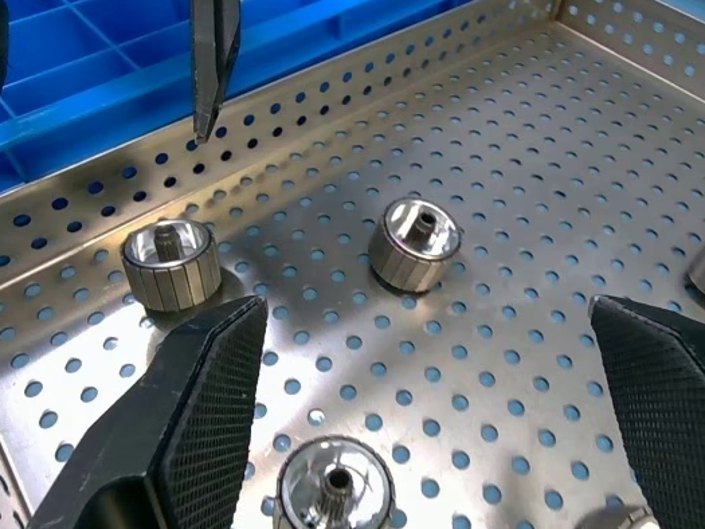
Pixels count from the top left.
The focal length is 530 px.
Taking 0.4 meters as the threshold, is point column 46, row 426 beyond it from the camera? Answer: Nope.
What's the camera's distance to point column 459, row 412? Answer: 0.193 meters.
Between point column 23, row 249 and point column 446, row 192, which is nearer the lens? Answer: Point column 23, row 249.
